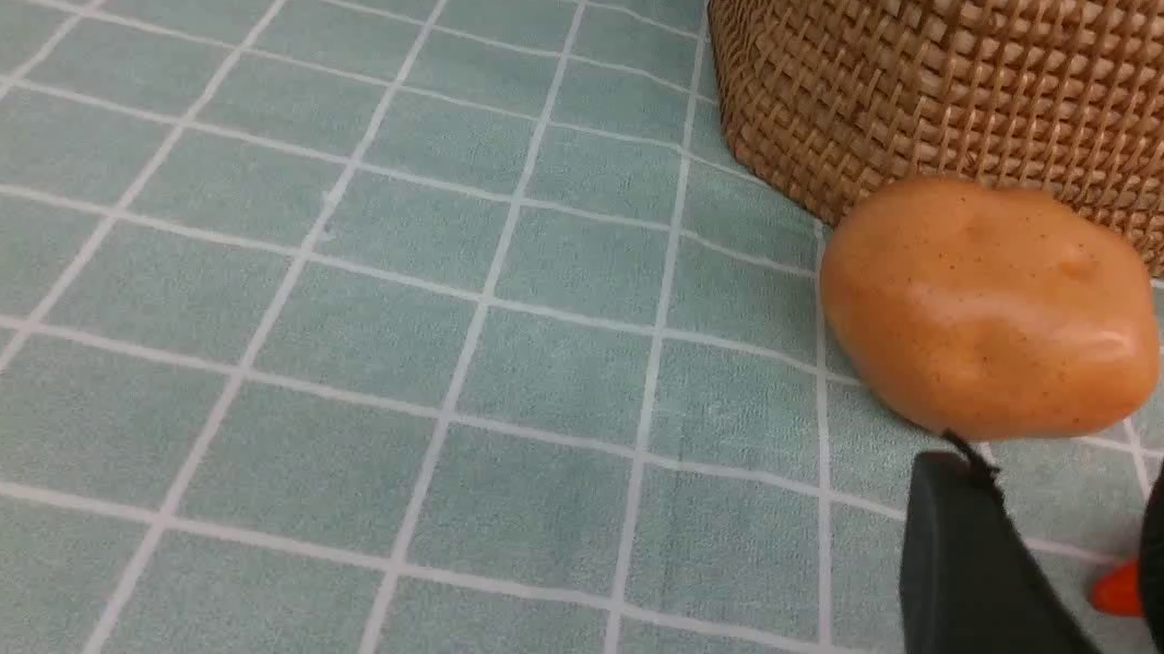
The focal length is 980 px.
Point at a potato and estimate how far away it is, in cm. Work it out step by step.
Location: (988, 309)
Endpoints: (823, 310), (1153, 310)
Span in the image = 1153 − 823 = 330 px
Real span ≈ 8.0 cm
Distance = focal length × real span / span in the image = 980 × 8.0 / 330 = 23.8 cm
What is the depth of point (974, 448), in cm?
26.8
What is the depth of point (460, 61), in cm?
33.3
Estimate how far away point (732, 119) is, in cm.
33.4
